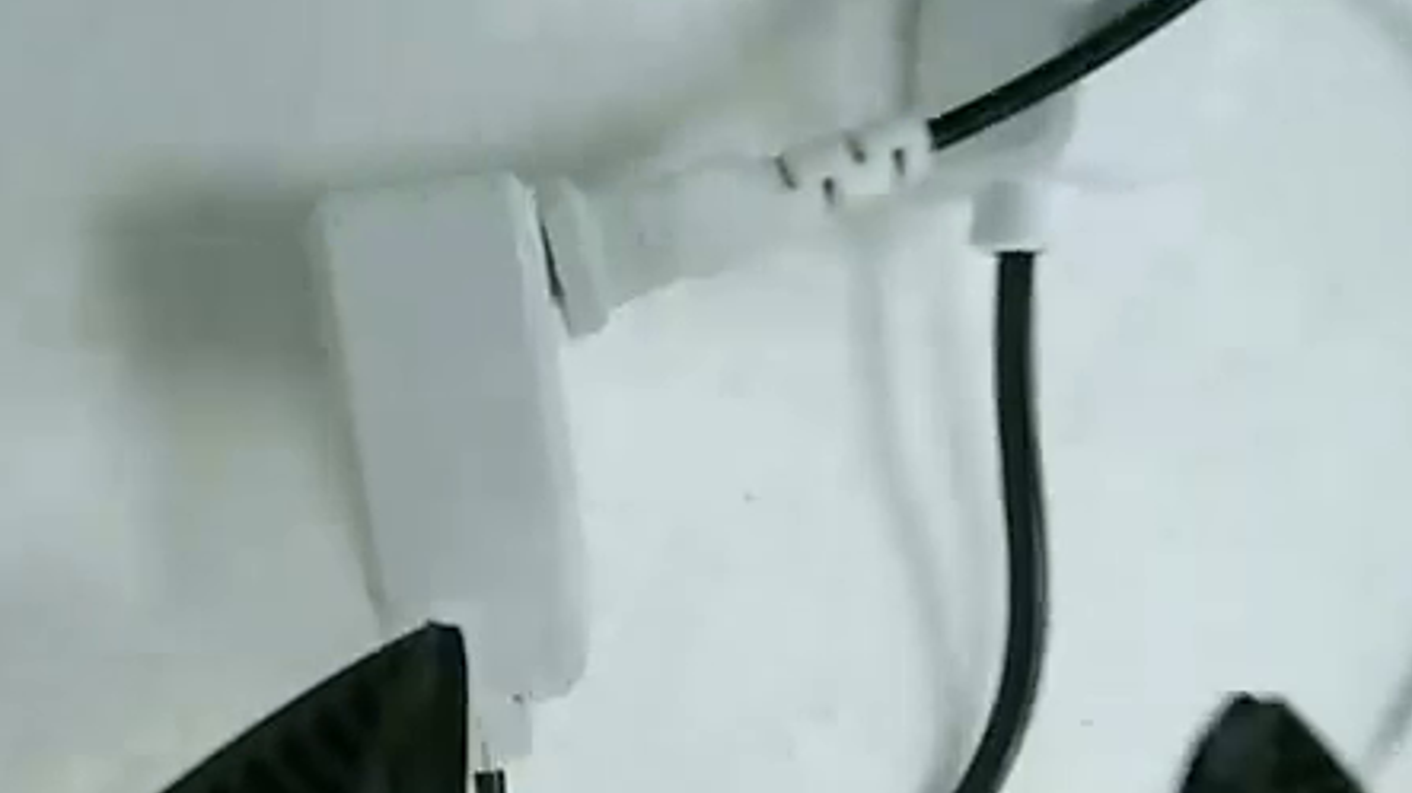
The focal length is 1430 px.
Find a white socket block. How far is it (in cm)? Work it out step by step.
Position in the image: (454, 457)
Edges: (424, 188), (516, 757)
Span in pixels = sqrt((516 - 424)^2 + (757 - 188)^2) = 576 px
Physical span ≈ 6.6 cm
Distance = focal length * physical span / span in pixels = 1430 * 6.6 / 576 = 16.4 cm
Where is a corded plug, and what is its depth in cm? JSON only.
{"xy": [690, 221], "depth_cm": 16.5}
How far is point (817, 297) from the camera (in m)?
0.171
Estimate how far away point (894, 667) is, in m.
0.180
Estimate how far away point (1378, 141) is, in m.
0.194
